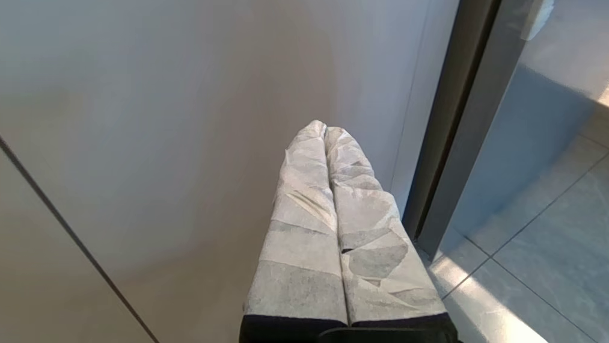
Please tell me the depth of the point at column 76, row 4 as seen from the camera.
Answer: About 23.5 cm from the camera.
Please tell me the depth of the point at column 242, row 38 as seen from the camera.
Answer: About 32.9 cm from the camera.
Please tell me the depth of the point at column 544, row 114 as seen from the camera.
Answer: About 75.4 cm from the camera.
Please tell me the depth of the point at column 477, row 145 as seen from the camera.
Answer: About 64.6 cm from the camera.
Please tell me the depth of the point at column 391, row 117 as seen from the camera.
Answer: About 57.5 cm from the camera.
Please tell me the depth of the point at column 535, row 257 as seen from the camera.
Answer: About 95.8 cm from the camera.
